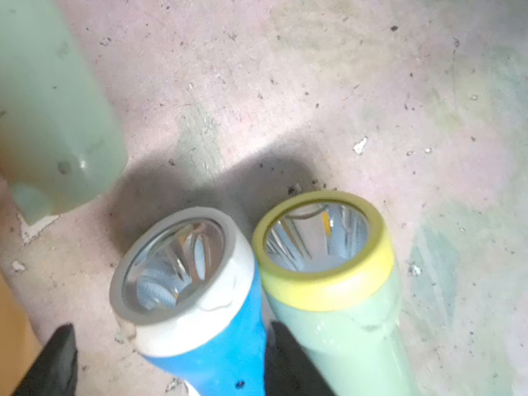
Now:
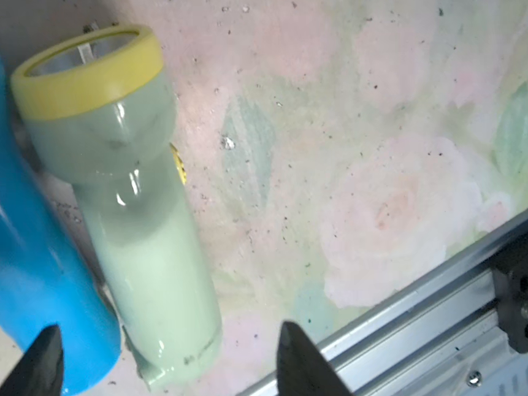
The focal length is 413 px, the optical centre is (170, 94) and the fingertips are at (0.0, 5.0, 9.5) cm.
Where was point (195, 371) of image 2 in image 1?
out of view
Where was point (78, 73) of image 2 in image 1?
[343, 276]
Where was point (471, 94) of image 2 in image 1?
out of view
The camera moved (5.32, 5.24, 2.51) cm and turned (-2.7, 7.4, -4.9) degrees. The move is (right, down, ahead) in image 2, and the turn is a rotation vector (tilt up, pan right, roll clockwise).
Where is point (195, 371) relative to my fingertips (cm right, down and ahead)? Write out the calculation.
Same point in image 1: out of view, so can't triangulate
Depth by eye ≈ 15.0 cm
Right of the camera ≈ 1.0 cm
Down from the camera ≈ 9.4 cm
From the fingertips = (right, down, depth) - fingertips = (1.0, 9.4, 15.0) - (0.0, 5.0, 9.5) = (1.0, 4.4, 5.5) cm
Between the fingers? no
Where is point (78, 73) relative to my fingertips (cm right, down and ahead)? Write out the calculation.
Same point in image 1: (343, 276)
Lens distortion: small
Corrected for the turn = (343, 276) rotated by (2.7, -7.4, 4.9) degrees = (266, 257)
Disparity in x = 266 - 78 = 188 px
Pixels from centre = 266 - 170 = 96 px
Depth = (focal length * move right - pixels from centre * move ahead) / disparity = (413 * 5.32 - 96 * 2.51) / 188 = (2197.16 - 240.96) / 188 = 1956.2 / 188 = 10.4 cm
Right of the camera = (x - centre x) * depth / focal length = (78 - 170) * 10.4 / 413 = -2.3 cm
Down from the camera = (y - centre y) * depth / focal length = (73 - 94) * 10.4 / 413 = -0.5 cm
From the fingertips = (right, down, depth) - fingertips = (-2.3, -0.5, 10.4) - (0.0, 5.0, 9.5) = (-2.3, -5.5, 0.9) cm
Between the fingers? no
